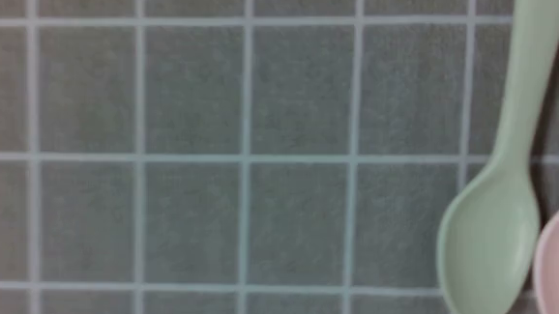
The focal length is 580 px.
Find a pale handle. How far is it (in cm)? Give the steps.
Location: (536, 8)
Edge pixels: (507, 68), (549, 74)
Apparent span = sqrt((549 - 507)**2 + (74 - 68)**2) = 42 px
Real span ~ 1.6 cm
Distance = focal length * real span / apparent span = 580 * 1.6 / 42 = 22.1 cm
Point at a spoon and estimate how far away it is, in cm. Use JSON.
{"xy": [488, 228], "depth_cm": 22.5}
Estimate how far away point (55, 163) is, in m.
0.238
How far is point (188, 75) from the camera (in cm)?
22.9
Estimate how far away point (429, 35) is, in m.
0.228
